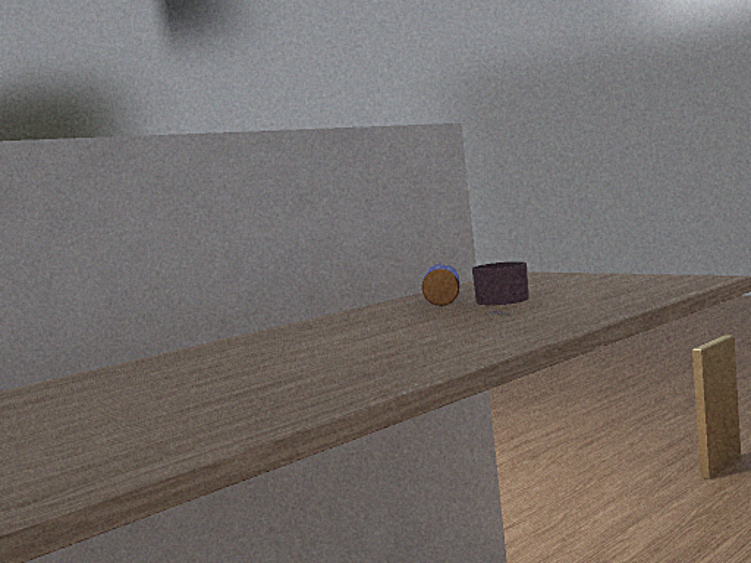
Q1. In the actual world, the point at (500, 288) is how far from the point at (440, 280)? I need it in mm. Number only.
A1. 123

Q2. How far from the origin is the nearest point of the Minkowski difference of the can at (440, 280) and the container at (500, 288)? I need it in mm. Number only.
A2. 28

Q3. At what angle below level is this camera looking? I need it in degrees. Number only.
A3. 7

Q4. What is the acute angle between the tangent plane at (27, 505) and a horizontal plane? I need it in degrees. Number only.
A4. 0

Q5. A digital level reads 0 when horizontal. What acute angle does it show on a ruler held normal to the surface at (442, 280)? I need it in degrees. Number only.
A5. 1

